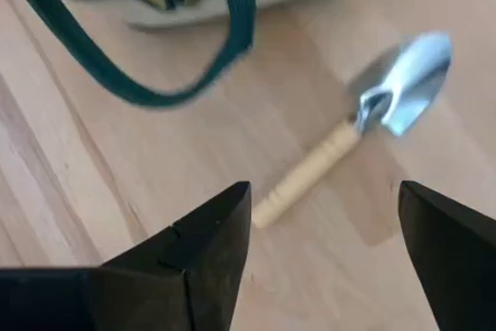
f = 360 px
Input: In the direction the gripper is pointing, how far off is the wooden-handled trowel at (375, 111)?
Output: 4.9 inches.
Input: can u tell if the wooden-handled trowel at (375, 111) is left or right of gripper
Output: Right.
